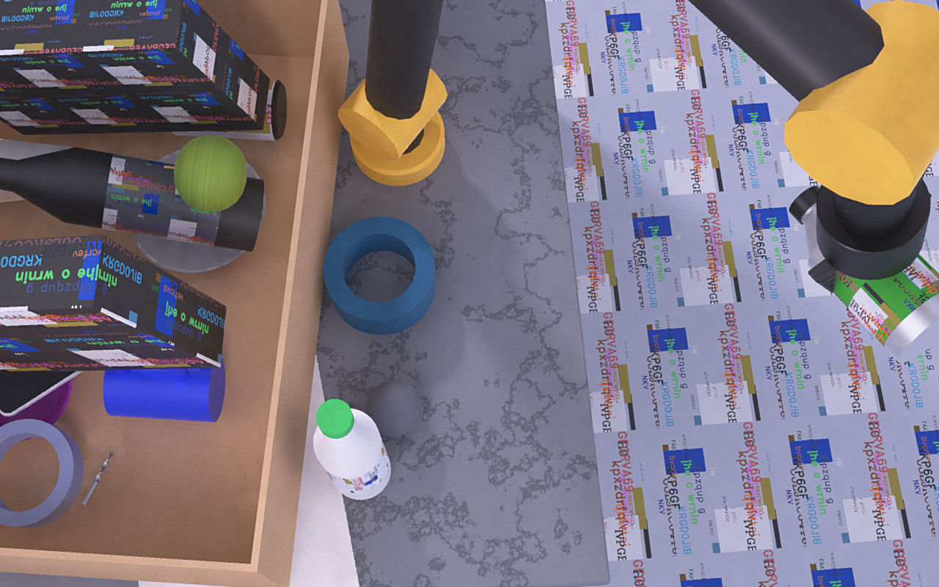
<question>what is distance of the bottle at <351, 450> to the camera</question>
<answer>Around 1.002 metres.</answer>
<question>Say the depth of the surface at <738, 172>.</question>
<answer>About 2.138 metres.</answer>
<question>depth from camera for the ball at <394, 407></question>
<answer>1.136 metres or so.</answer>
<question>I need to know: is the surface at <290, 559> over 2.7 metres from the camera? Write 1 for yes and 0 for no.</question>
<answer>0</answer>
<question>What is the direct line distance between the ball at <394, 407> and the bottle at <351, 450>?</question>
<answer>I get 0.139 metres.</answer>
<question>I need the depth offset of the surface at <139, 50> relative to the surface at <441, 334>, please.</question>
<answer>That's about -0.187 metres.</answer>
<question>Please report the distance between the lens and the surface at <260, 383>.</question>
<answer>Somewhere near 1.198 metres.</answer>
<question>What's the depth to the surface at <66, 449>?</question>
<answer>The camera is 1.115 metres from the surface at <66, 449>.</answer>
